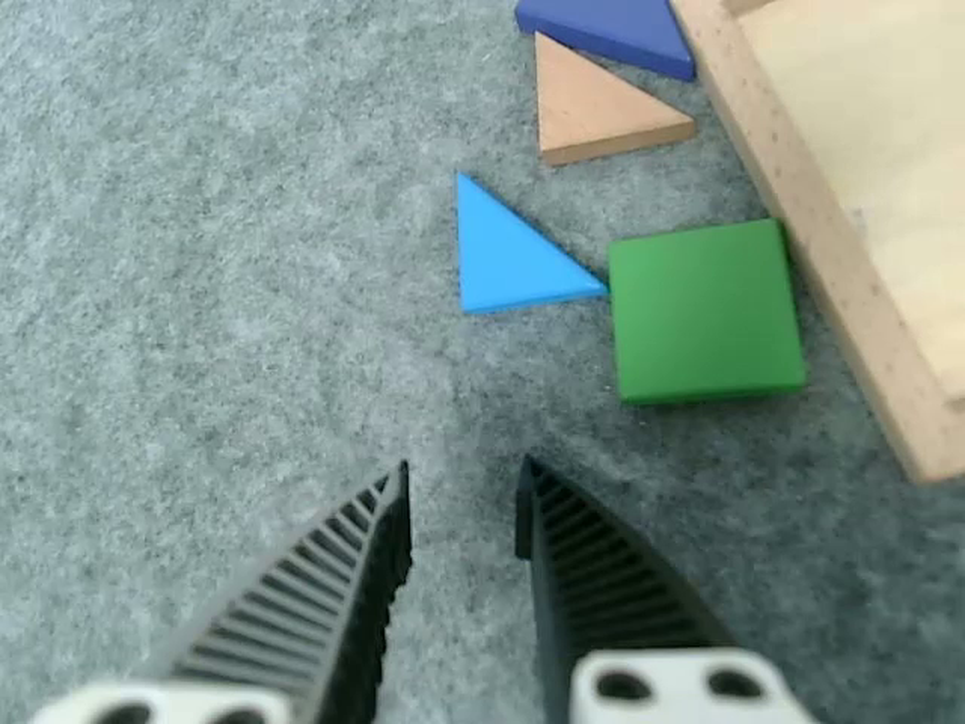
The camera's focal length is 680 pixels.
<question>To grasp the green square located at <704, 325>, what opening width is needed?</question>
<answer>Looks like 3.1 centimetres.</answer>
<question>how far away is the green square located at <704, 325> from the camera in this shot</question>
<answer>The depth is 12.6 centimetres.</answer>
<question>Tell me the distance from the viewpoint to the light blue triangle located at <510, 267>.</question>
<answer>14.3 centimetres from the camera.</answer>
